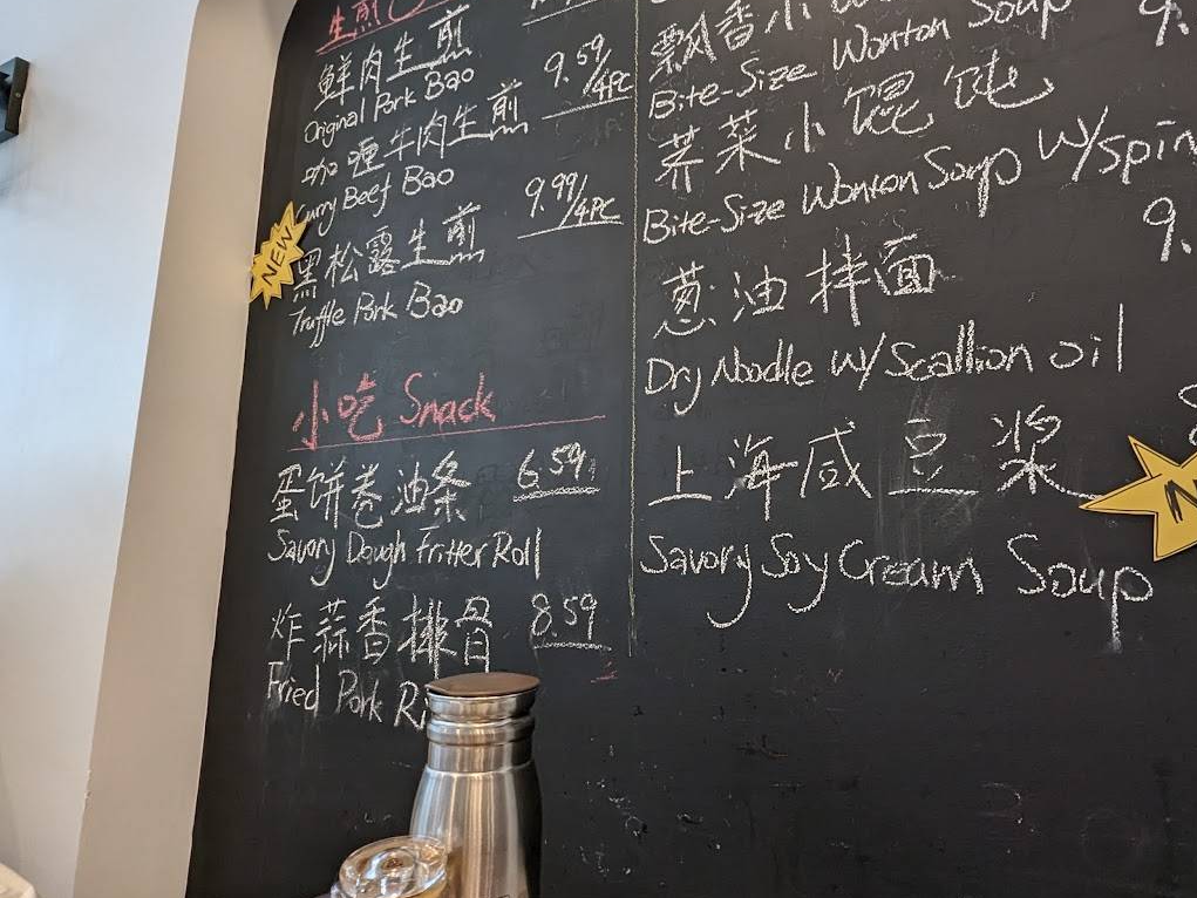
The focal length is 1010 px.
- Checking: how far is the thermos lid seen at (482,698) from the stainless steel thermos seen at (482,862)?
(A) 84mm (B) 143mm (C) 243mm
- (A)
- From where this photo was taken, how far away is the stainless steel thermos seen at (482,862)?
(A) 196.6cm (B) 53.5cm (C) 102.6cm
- (B)
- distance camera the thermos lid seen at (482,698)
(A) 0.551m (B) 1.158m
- (A)
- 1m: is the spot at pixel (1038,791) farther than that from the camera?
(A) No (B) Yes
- (A)
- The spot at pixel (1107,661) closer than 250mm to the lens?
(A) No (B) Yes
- (A)
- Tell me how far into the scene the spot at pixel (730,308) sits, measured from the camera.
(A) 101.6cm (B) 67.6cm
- (B)
